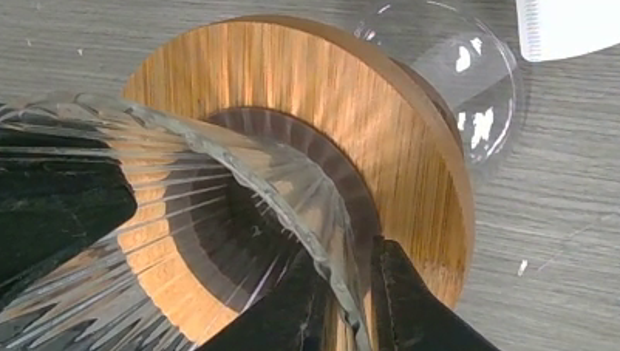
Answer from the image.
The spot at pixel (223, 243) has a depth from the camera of 18.3 cm.
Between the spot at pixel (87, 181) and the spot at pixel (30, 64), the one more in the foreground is the spot at pixel (87, 181).
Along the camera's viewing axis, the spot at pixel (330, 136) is 15.1 cm out.
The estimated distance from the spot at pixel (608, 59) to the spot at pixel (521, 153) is 5.3 cm.
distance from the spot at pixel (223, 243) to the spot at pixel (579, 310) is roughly 19.3 cm
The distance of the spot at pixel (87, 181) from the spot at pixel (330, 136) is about 5.2 cm.
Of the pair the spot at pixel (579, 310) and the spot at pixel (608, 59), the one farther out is the spot at pixel (579, 310).
